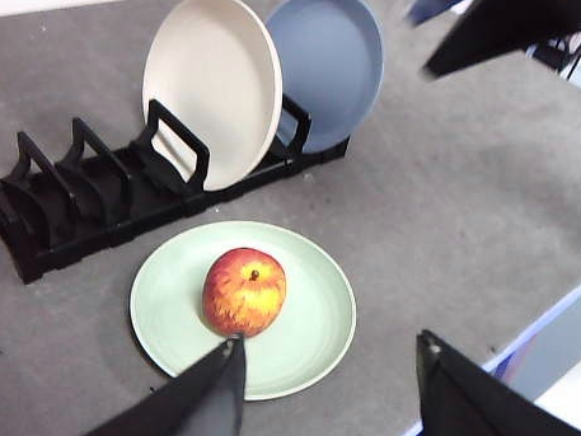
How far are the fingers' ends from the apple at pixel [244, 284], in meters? Distance is 0.352 meters.
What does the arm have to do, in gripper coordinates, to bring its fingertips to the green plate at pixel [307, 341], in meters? Move the gripper 0.023 meters left, 0.203 meters down and 0.342 meters forward.
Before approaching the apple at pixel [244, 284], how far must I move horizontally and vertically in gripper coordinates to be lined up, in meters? The in-plane displacement from the gripper axis to the apple at pixel [244, 284] amounts to 0.072 meters left and 0.134 meters down.
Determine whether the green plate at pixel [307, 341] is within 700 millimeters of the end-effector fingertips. yes
